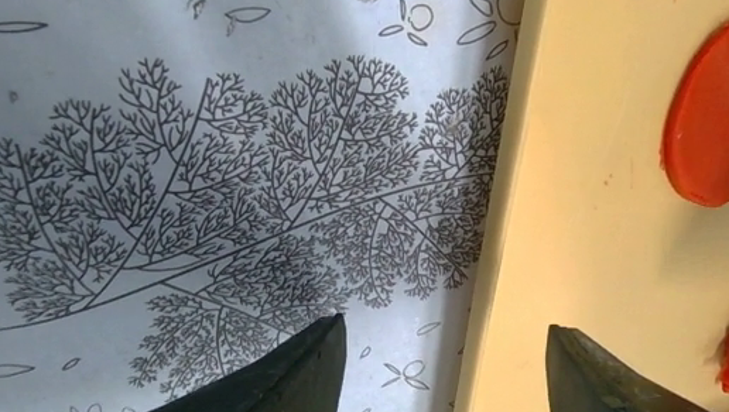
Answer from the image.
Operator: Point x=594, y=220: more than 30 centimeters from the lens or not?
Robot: No.
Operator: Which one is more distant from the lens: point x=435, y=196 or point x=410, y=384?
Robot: point x=410, y=384
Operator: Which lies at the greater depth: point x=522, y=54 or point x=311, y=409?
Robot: point x=522, y=54
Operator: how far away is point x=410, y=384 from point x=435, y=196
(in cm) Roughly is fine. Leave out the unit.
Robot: 6
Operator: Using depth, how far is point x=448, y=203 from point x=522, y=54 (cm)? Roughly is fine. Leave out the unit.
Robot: 4
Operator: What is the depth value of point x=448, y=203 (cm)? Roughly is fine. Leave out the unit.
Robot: 16
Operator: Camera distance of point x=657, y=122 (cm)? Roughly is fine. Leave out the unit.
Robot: 17
